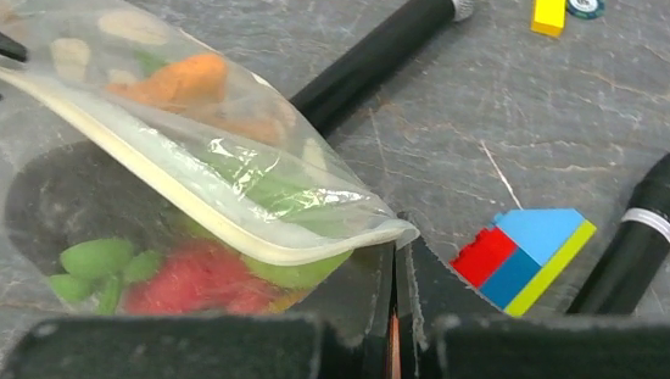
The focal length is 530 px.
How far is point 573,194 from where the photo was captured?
36.7 centimetres

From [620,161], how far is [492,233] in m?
0.14

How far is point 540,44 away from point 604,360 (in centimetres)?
45.0

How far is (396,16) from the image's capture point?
1.307 ft

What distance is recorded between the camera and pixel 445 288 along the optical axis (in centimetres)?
9.0

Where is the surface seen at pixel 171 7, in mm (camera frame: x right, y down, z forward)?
(-134, -151, 449)

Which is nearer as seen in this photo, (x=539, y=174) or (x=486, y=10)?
(x=539, y=174)

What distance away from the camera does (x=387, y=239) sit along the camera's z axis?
119mm

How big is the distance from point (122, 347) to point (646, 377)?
0.107ft

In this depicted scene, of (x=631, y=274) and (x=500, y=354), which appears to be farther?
(x=631, y=274)

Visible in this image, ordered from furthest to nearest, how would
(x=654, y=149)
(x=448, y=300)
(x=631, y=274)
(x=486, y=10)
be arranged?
(x=486, y=10)
(x=654, y=149)
(x=631, y=274)
(x=448, y=300)

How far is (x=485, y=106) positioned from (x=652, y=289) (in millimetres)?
177

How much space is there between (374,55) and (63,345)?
368 millimetres

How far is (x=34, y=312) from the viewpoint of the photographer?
0.34 meters

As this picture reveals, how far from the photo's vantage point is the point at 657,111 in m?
0.40

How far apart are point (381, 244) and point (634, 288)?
0.856 feet

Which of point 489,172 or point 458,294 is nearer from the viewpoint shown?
point 458,294

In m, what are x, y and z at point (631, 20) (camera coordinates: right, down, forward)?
(0.270, -0.154, 0.442)

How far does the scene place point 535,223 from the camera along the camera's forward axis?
32.4 cm

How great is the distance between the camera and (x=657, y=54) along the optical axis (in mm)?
423

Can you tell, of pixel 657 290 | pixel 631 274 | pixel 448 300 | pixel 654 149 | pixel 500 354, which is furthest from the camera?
pixel 654 149

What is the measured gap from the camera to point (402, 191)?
1.216 feet

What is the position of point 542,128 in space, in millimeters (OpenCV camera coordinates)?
(162, -47, 392)
